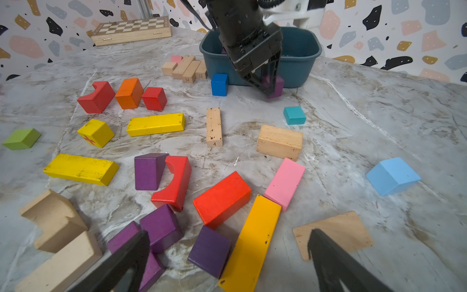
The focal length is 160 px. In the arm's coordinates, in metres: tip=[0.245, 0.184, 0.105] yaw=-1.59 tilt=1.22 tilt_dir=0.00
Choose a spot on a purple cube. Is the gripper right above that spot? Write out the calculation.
Purple cube: at (208, 256)
Where the gripper would land: (234, 264)
Offset right in the image ≈ -0.023 m
Offset up in the image ≈ 0.004 m
Image right, in the arm's axes = (cos(yaw), sin(yaw)) = (cos(-1.59), sin(-1.59)) = (-0.019, -1.000)
Image up, in the arm's axes = (-sin(yaw), cos(yaw)) = (1.000, -0.019)
Move = offset right × image right + offset up × image up = -0.023 × (-0.019, -1.000) + 0.004 × (1.000, -0.019) = (0.004, 0.023) m
Target = tip + move = (0.245, 0.184) + (0.004, 0.023) = (0.249, 0.207) m
Distance to move = √(0.004² + 0.023²) = 0.023 m
Lined up (within 0.02 m)? 0.023 ≥ 0.02, so no
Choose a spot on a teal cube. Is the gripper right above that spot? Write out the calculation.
Teal cube: at (294, 114)
Where the gripper would land: (234, 264)
Offset right in the image ≈ 0.102 m
Offset up in the image ≈ 0.199 m
Image right, in the arm's axes = (cos(yaw), sin(yaw)) = (cos(-1.59), sin(-1.59)) = (-0.019, -1.000)
Image up, in the arm's axes = (-sin(yaw), cos(yaw)) = (1.000, -0.019)
Move = offset right × image right + offset up × image up = 0.102 × (-0.019, -1.000) + 0.199 × (1.000, -0.019) = (0.197, -0.106) m
Target = tip + move = (0.245, 0.184) + (0.197, -0.106) = (0.442, 0.078) m
Distance to move = √(0.197² + (-0.106)²) = 0.224 m
Lined up (within 0.02 m)? 0.224 ≥ 0.02, so no
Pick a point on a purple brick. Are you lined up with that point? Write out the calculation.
Purple brick: at (149, 163)
Where the gripper would land: (234, 264)
Offset right in the image ≈ -0.109 m
Offset up in the image ≈ 0.099 m
Image right, in the arm's axes = (cos(yaw), sin(yaw)) = (cos(-1.59), sin(-1.59)) = (-0.019, -1.000)
Image up, in the arm's axes = (-sin(yaw), cos(yaw)) = (1.000, -0.019)
Move = offset right × image right + offset up × image up = -0.109 × (-0.019, -1.000) + 0.099 × (1.000, -0.019) = (0.101, 0.107) m
Target = tip + move = (0.245, 0.184) + (0.101, 0.107) = (0.346, 0.291) m
Distance to move = √(0.101² + 0.107²) = 0.147 m
Lined up (within 0.02 m)? 0.147 ≥ 0.02, so no
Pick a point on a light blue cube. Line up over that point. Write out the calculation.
Light blue cube: at (391, 177)
Where the gripper would land: (234, 264)
Offset right in the image ≈ 0.178 m
Offset up in the image ≈ 0.075 m
Image right, in the arm's axes = (cos(yaw), sin(yaw)) = (cos(-1.59), sin(-1.59)) = (-0.019, -1.000)
Image up, in the arm's axes = (-sin(yaw), cos(yaw)) = (1.000, -0.019)
Move = offset right × image right + offset up × image up = 0.178 × (-0.019, -1.000) + 0.075 × (1.000, -0.019) = (0.072, -0.179) m
Target = tip + move = (0.245, 0.184) + (0.072, -0.179) = (0.317, 0.005) m
Distance to move = √(0.072² + (-0.179)²) = 0.193 m
Lined up before moving (within 0.02 m)? 0.193 ≥ 0.02, so no
